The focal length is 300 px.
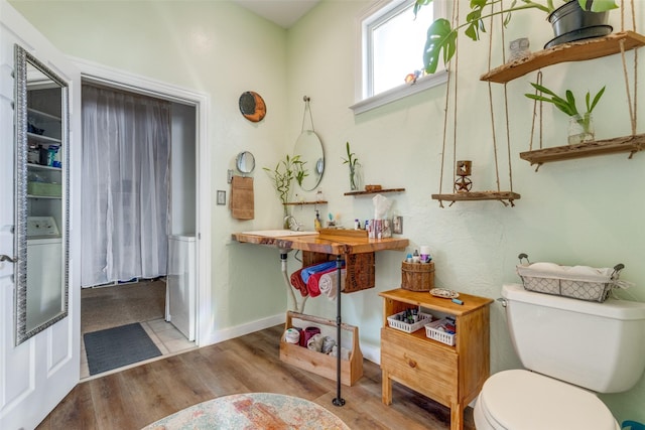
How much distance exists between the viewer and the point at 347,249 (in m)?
1.63

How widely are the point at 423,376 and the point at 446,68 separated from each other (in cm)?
170

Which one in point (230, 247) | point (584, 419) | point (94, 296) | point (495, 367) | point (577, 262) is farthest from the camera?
point (94, 296)

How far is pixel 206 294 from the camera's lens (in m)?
2.47

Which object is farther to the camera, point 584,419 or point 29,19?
point 29,19

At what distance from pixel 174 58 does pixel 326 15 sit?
4.32 ft

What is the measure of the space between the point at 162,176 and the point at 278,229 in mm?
1903

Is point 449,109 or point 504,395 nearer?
point 504,395

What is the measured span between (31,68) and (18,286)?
1.10 metres

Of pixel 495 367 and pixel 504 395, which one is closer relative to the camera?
pixel 504 395

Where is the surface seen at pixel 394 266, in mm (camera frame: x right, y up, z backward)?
(497, -355, -2061)

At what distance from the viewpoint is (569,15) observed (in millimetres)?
1141

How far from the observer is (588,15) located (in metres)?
1.11

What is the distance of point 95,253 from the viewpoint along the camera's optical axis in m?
3.33

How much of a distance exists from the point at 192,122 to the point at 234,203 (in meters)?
1.30

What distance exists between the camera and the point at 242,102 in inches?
106

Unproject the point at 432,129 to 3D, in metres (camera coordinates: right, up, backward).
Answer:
(0.68, 0.53, -1.84)

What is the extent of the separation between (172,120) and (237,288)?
6.33ft

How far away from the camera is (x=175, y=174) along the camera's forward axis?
3.22 meters

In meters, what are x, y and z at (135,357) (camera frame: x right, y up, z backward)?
(-1.41, -1.08, -2.26)

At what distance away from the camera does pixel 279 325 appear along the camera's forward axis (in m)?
2.92

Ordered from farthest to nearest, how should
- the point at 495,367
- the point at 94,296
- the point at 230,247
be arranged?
1. the point at 94,296
2. the point at 230,247
3. the point at 495,367

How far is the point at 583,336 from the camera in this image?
3.68 feet
